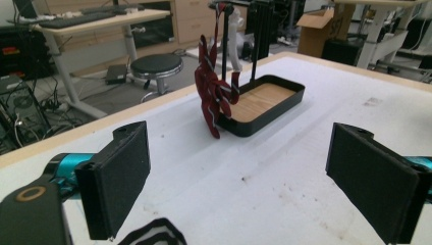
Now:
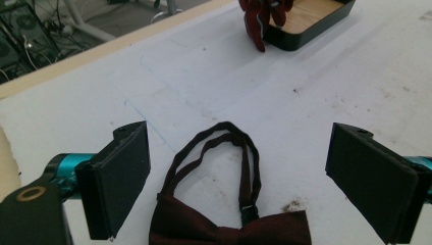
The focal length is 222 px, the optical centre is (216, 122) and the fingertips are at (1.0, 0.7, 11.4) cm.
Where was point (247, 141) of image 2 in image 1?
[182, 241]
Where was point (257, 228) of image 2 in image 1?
out of view
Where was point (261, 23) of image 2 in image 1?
[212, 114]
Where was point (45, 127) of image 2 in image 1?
out of view
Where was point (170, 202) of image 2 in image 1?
out of view
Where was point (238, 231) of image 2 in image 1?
out of view
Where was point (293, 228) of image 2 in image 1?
out of view
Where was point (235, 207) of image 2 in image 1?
out of view
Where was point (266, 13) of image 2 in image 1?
[216, 105]
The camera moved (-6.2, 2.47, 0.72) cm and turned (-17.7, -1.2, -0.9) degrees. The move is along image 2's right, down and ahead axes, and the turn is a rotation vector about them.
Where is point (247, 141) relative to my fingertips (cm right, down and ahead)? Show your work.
Match in image 1: (182, 241)
Lens distortion: small
With the camera's turn undone = (182, 241) rotated by (17.7, 1.2, 0.9) degrees = (189, 162)
Shift in x = 189 - 247 = -58 px
Pixels from centre = 189 - 216 = -27 px
Depth = (focal length * move right - pixels from centre * move ahead) / shift = (222 * (-6.2) - (-27) * 0.72) / (-58) = (-1376.4 - (-19.44)) / (-58) = -1356.96 / (-58) = 23.4 cm
Right of the camera = (x - centre x) * depth / focal length = (247 - 216) * 23.4 / 222 = 3.3 cm
Down from the camera = (y - centre y) * depth / focal length = (141 - 122) * 23.4 / 222 = 2.0 cm
Offset = (right, down, depth) - fingertips = (3.3, 2.0, 23.4) - (1.0, 0.7, 11.4) = (2.3, 1.3, 12.0) cm
Between the fingers? no
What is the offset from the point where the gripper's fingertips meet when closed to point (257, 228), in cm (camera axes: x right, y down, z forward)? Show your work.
Match in image 1: out of view, so can't triangulate
Depth ≈ 16.2 cm
Right of the camera = (x - centre x) * depth / focal length = (257 - 216) * 16.2 / 222 = 3.0 cm
Down from the camera = (y - centre y) * depth / focal length = (228 - 122) * 16.2 / 222 = 7.7 cm
Offset = (right, down, depth) - fingertips = (3.0, 7.7, 16.2) - (1.0, 0.7, 11.4) = (2.0, 7.0, 4.8) cm
Between the fingers? no
